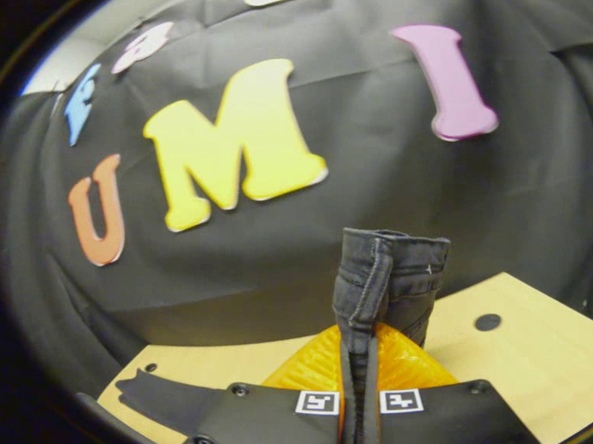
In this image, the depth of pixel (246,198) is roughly 0.446 metres.
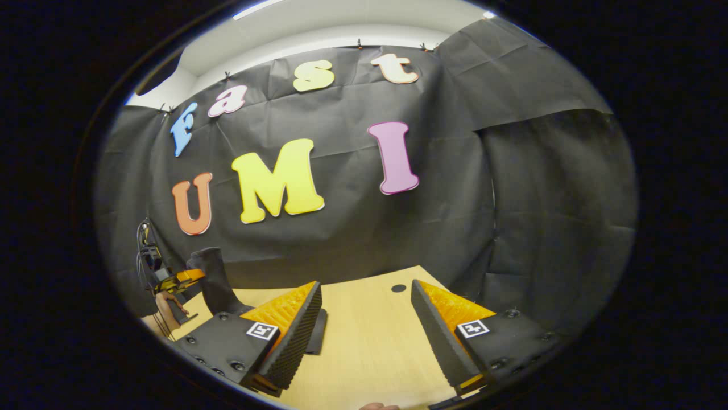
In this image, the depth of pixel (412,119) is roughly 0.660 metres.
